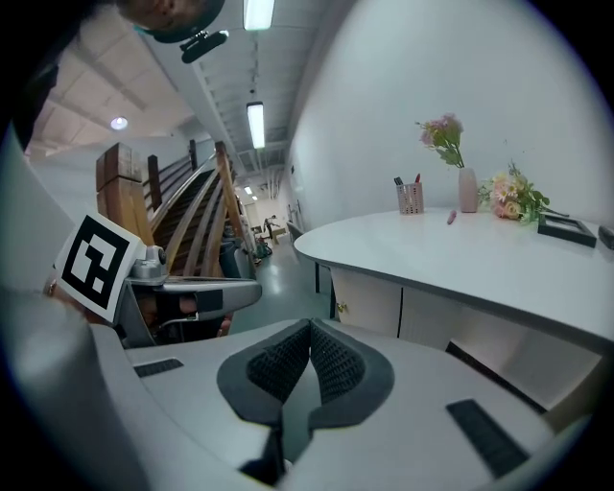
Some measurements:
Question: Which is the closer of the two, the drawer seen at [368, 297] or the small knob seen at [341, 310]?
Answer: drawer

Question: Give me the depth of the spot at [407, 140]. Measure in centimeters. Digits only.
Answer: 53.8

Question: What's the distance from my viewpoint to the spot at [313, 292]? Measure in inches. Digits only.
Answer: 63.8

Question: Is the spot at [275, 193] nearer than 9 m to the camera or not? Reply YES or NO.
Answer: YES

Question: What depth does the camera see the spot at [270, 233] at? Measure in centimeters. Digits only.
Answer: 433.0

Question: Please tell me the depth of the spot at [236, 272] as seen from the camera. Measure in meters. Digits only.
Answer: 1.823

